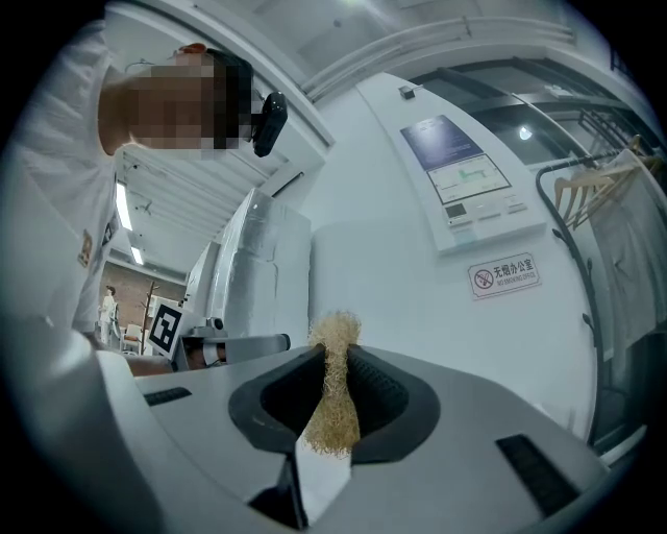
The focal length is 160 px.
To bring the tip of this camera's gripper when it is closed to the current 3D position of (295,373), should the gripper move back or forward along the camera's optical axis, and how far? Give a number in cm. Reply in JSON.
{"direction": "back", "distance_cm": 3.6}

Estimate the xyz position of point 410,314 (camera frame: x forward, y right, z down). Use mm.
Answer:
(509, 258, 164)

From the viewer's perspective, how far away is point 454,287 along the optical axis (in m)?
0.451

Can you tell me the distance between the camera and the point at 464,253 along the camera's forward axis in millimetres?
460

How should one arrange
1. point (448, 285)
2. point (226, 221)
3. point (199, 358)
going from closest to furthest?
point (199, 358) → point (448, 285) → point (226, 221)

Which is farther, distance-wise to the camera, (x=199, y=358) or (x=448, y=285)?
(x=448, y=285)

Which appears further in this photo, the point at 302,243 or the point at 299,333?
the point at 302,243

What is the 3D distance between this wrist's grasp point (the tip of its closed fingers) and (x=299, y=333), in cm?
56.2

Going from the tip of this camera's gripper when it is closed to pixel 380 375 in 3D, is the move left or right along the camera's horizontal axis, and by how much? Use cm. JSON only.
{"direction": "right", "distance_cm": 2.9}

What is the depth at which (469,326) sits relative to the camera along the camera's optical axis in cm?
38.6

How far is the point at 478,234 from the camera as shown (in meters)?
0.408

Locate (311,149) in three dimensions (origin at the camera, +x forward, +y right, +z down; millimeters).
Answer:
(1072, -199, -935)

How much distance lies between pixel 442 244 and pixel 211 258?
111.7 cm

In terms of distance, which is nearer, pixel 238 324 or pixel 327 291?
pixel 238 324

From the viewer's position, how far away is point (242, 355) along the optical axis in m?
0.154

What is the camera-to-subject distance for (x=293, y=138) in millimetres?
969

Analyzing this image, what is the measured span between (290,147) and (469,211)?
4.158 ft

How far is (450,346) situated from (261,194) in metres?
0.945

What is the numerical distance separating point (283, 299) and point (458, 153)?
99.5 centimetres

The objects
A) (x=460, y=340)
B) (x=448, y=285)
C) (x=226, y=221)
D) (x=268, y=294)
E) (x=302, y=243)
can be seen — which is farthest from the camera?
(x=226, y=221)

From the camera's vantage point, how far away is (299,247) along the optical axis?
2.463 ft

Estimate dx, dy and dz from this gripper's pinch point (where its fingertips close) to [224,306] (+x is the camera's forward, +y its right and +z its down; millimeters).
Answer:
(316, -339, 67)

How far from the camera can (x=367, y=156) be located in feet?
2.972

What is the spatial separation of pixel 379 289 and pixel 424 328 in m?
0.217

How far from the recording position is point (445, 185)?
20.54 inches

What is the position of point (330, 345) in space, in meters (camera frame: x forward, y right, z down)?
(0.104, -0.004, 0.055)

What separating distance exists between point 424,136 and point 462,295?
84.5 cm
